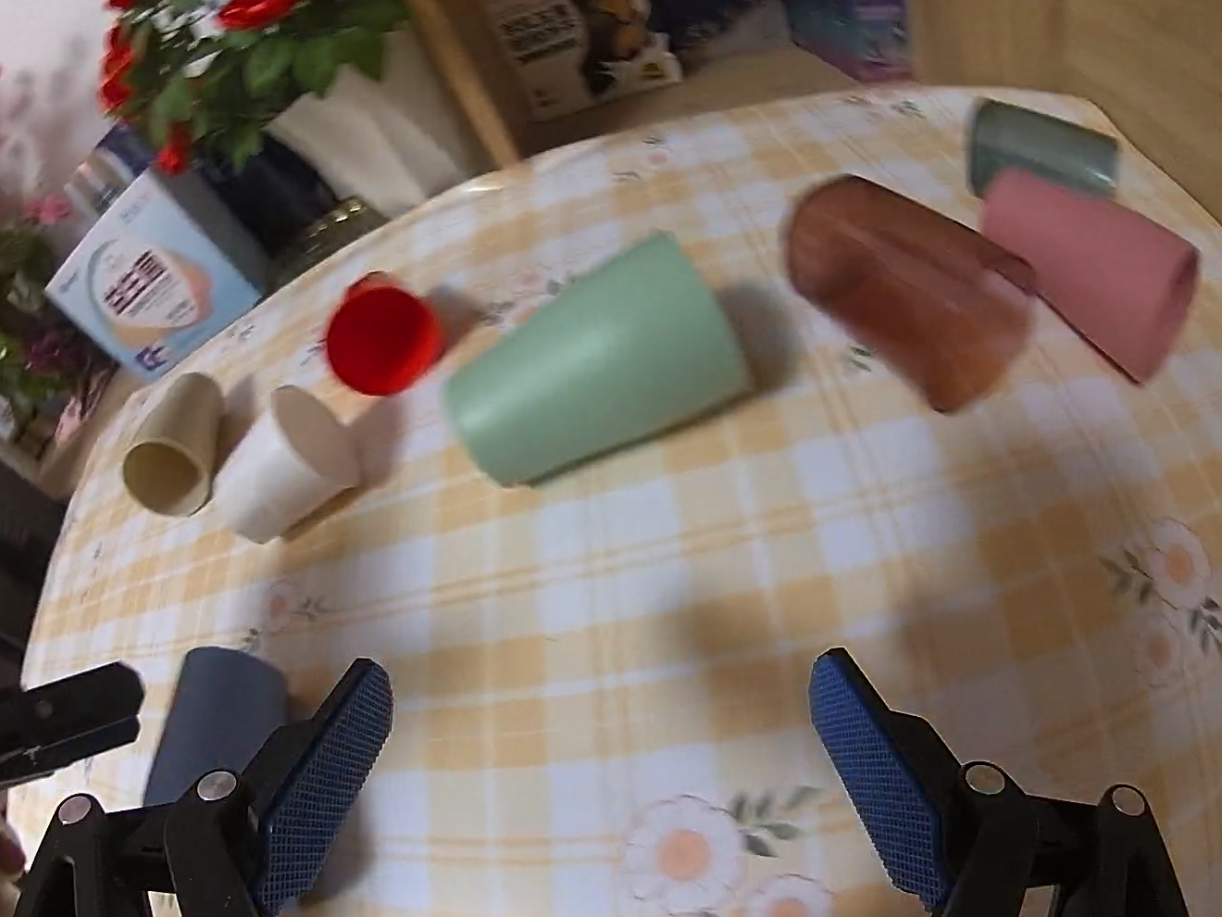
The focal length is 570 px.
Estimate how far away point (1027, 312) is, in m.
0.167
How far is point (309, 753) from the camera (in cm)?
7.8
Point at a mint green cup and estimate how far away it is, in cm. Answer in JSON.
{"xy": [632, 352], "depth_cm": 18.9}
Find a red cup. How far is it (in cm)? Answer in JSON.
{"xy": [385, 335], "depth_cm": 31.0}
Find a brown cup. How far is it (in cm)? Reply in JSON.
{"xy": [916, 285], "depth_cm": 16.2}
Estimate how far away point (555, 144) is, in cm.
49.8
